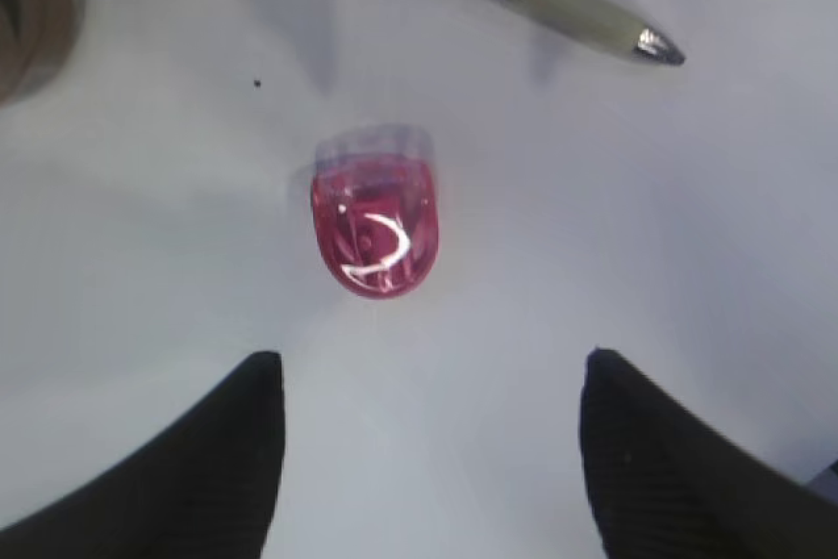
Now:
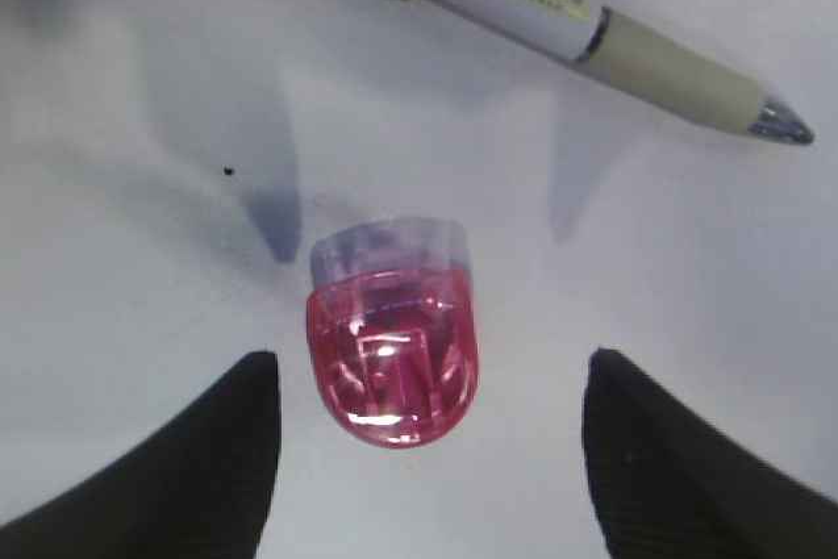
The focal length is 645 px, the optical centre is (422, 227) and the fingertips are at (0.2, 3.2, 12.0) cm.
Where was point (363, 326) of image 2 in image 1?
[352, 200]
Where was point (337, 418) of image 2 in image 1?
[333, 273]
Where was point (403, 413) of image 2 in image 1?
[383, 270]
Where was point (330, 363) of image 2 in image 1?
[329, 229]
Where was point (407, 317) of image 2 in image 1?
[386, 193]
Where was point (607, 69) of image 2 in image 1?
[527, 4]
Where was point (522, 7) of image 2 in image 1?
out of view
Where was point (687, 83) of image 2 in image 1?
[584, 13]
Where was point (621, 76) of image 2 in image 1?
[538, 10]
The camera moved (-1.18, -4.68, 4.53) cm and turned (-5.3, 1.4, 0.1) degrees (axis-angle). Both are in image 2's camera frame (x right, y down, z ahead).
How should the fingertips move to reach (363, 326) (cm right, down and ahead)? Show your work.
In image 1: (352, 200)
Lens distortion: small
With the camera's turn undone = (352, 200) rotated by (5.3, -1.4, -0.1) degrees = (335, 140)
Shift in y = 140 − 326 = -186 px
Pixels from centre = 140 − 227 = -87 px
Depth = (focal length × move down − pixels from centre × move ahead) / shift = (645 × (-4.68) − (-87) × 4.53) / (-186) = (-3018.6 − (-394.11)) / (-186) = -2624.49 / (-186) = 14.1 cm
Right of the camera = (x − centre x) × depth / focal length = (363 − 422) × 14.1 / 645 = -1.3 cm
Down from the camera = (y − centre y) × depth / focal length = (326 − 227) × 14.1 / 645 = 2.2 cm
Offset = (right, down, depth) − fingertips = (-1.3, 2.2, 14.1) − (0.2, 3.2, 12.0) = (-1.5, -1.0, 2.1) cm
Between the fingers? no
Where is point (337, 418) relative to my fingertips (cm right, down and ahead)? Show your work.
In image 1: (333, 273)
Lens distortion: small
With the camera's turn undone = (333, 273) rotated by (5.3, -1.4, -0.1) degrees = (317, 213)
Shift in y = 213 − 418 = -205 px
Pixels from centre = 213 − 227 = -14 px
Depth = (focal length × move down − pixels from centre × move ahead) / shift = (645 × (-4.68) − (-14) × 4.53) / (-205) = (-3018.6 − (-63.42)) / (-205) = -2955.18 / (-205) = 14.4 cm
Right of the camera = (x − centre x) × depth / focal length = (337 − 422) × 14.4 / 645 = -1.9 cm
Down from the camera = (y − centre y) × depth / focal length = (418 − 227) × 14.4 / 645 = 4.3 cm
Offset = (right, down, depth) − fingertips = (-1.9, 4.3, 14.4) − (0.2, 3.2, 12.0) = (-2.1, 1.1, 2.4) cm
Between the fingers? no
